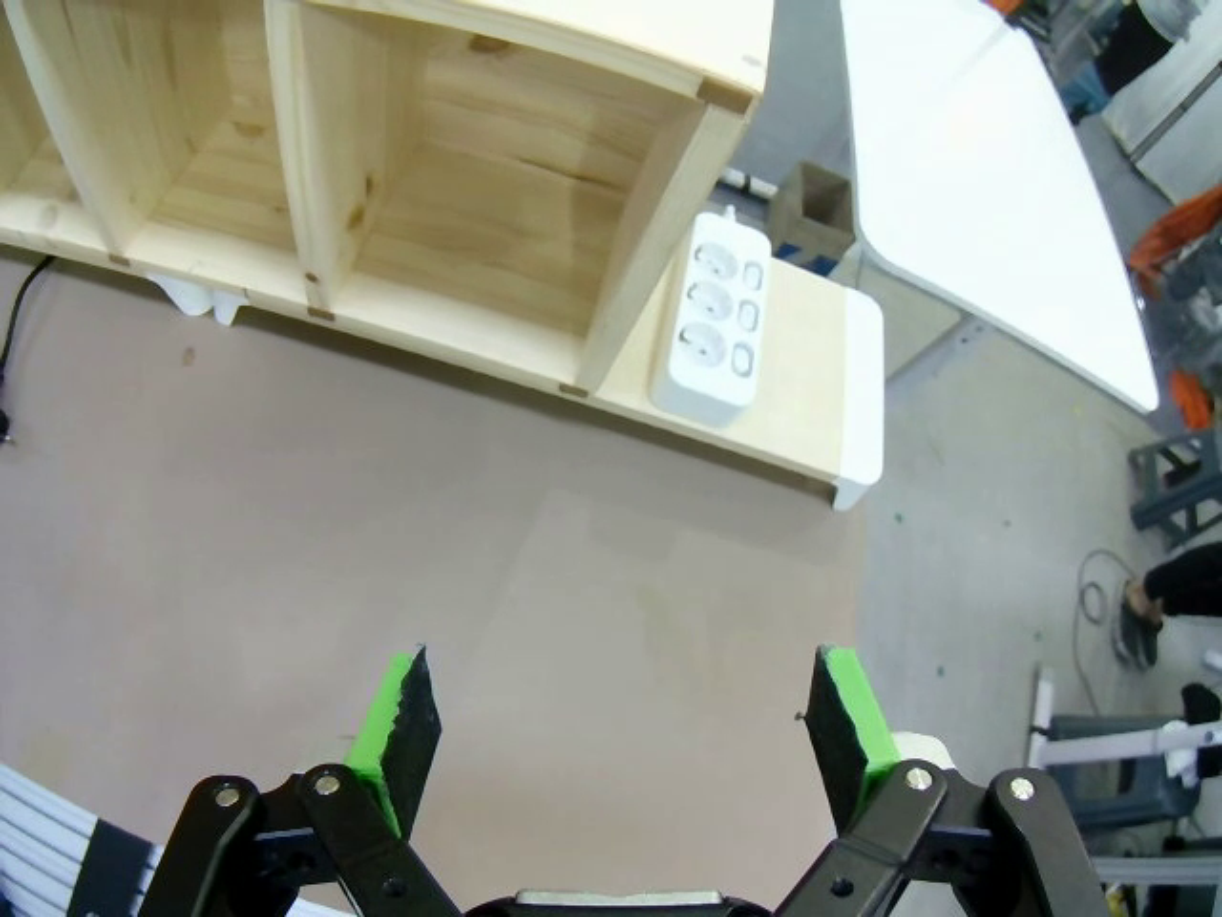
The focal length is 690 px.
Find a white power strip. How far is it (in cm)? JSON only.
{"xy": [707, 373], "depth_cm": 48.7}
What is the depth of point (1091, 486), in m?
2.040
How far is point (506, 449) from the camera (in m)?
0.526
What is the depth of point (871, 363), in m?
0.589
